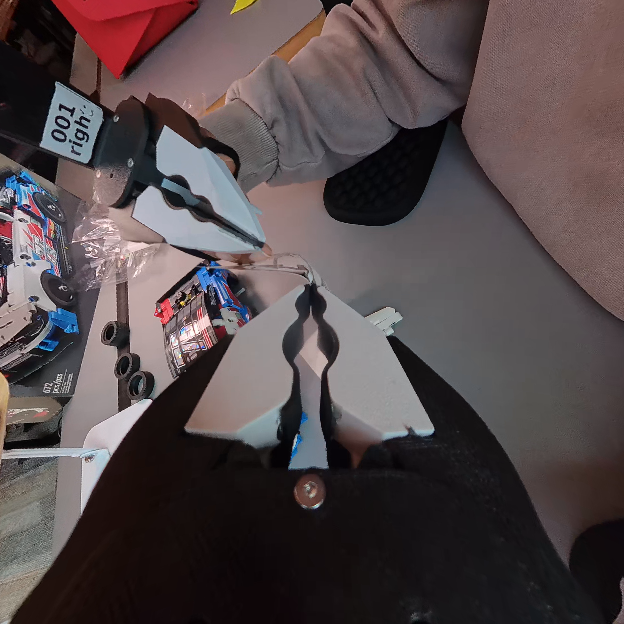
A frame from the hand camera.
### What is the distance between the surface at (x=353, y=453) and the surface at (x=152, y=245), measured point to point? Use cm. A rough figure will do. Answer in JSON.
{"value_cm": 52}

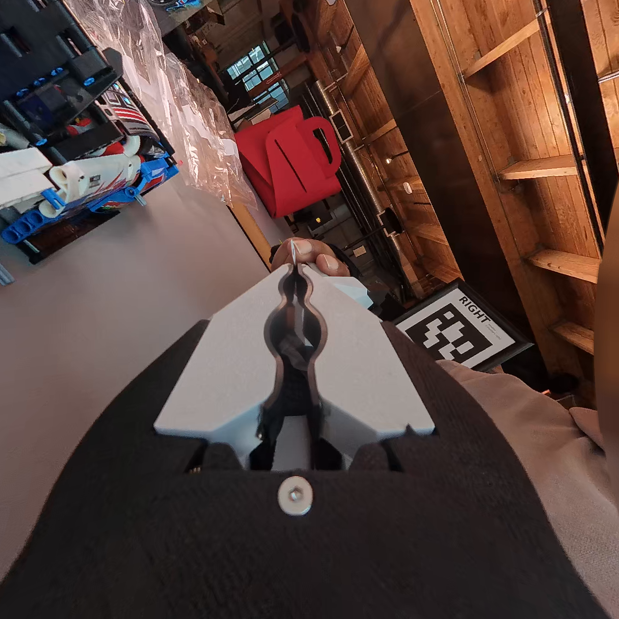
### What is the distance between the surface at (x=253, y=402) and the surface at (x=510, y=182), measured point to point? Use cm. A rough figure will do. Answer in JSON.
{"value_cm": 480}

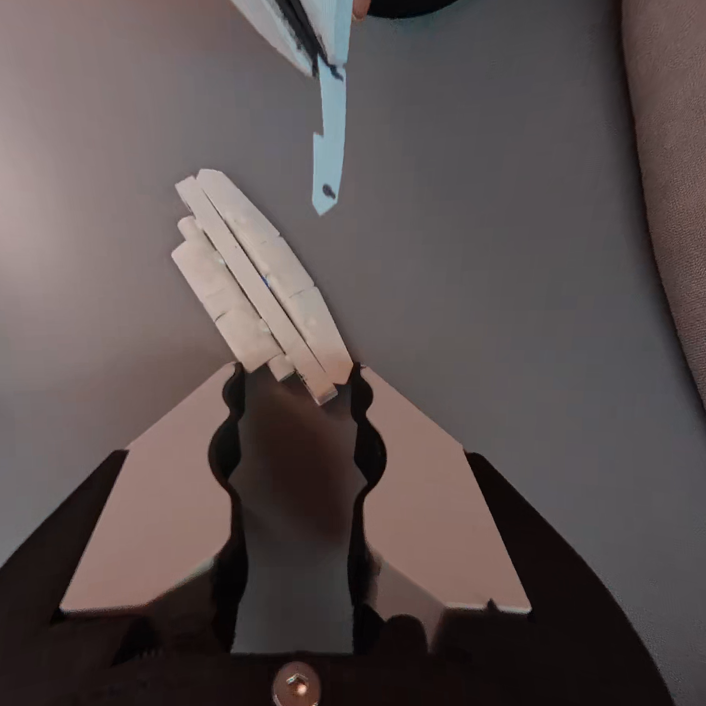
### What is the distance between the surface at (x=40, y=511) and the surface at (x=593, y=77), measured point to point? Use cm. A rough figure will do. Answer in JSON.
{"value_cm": 29}

